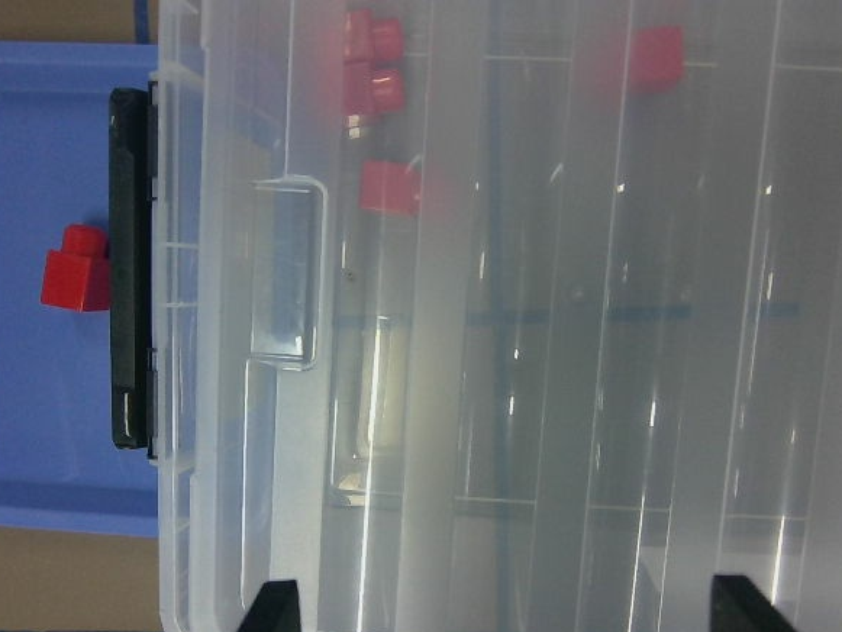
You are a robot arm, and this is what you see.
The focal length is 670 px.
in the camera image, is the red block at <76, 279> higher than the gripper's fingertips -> Yes.
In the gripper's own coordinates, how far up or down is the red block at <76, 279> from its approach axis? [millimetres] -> Up 72 millimetres.
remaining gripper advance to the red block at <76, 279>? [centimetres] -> Around 29.6 centimetres.
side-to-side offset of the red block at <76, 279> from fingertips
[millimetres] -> Left 264 millimetres.
